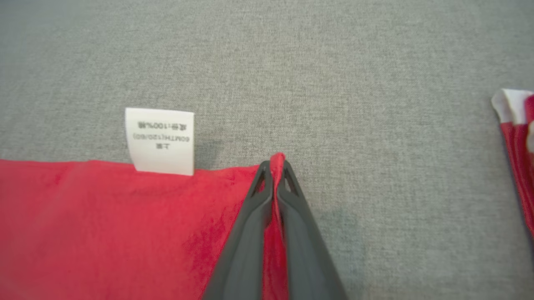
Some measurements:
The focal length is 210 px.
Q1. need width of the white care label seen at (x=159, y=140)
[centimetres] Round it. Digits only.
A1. 3

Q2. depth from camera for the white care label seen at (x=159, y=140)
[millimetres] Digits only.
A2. 89

